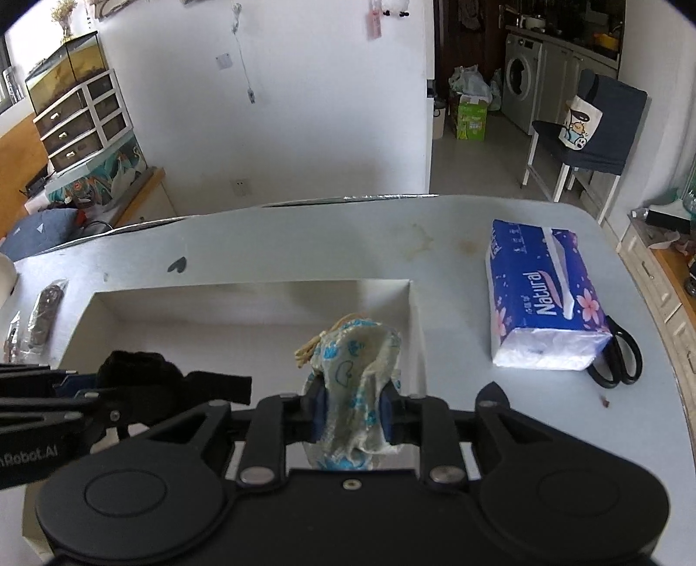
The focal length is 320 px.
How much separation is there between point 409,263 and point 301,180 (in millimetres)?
1059

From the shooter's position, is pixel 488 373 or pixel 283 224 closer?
pixel 488 373

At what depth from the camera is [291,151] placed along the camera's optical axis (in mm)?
1126

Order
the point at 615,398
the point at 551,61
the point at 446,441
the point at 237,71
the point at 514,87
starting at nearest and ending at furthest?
1. the point at 446,441
2. the point at 615,398
3. the point at 237,71
4. the point at 551,61
5. the point at 514,87

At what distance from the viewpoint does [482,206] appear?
354 mm

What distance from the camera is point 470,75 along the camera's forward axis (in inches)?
67.00

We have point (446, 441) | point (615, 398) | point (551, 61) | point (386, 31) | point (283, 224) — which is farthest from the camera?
point (551, 61)

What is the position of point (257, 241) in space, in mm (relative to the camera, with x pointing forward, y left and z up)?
(353, 111, 69)

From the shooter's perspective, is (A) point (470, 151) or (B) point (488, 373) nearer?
(B) point (488, 373)

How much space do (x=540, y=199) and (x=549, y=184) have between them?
0.382 feet

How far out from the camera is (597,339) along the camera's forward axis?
18.6 cm

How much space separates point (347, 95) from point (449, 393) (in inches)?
41.87

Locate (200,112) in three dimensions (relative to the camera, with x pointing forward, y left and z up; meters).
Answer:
(0.963, 0.584, 0.714)

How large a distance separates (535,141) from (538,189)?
1.004 feet

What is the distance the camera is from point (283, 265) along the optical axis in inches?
12.83

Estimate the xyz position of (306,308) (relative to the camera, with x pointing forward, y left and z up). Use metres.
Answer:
(0.260, 0.040, -0.005)

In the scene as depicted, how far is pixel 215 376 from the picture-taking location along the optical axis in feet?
0.559

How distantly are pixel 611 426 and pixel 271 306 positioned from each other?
0.989 ft

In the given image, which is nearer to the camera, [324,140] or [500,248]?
[500,248]

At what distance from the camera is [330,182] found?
1.238m

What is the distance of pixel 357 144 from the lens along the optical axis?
1104 mm

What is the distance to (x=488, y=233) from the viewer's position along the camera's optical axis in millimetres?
326

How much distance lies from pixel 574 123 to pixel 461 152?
102.9cm
